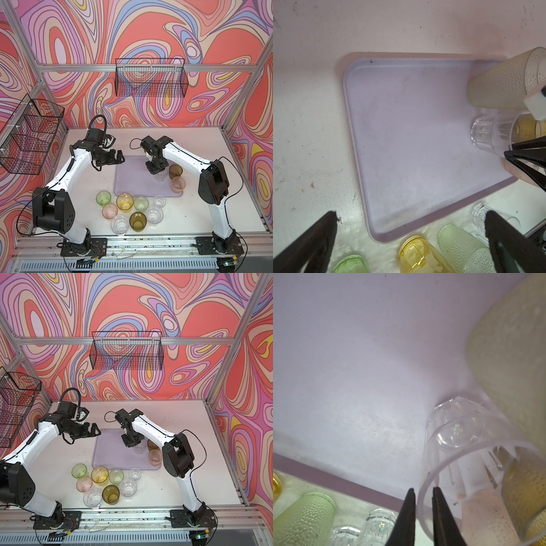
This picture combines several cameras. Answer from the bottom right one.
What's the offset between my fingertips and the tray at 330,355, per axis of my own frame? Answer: 86 mm left, 66 mm up and 80 mm forward from the fingertips.
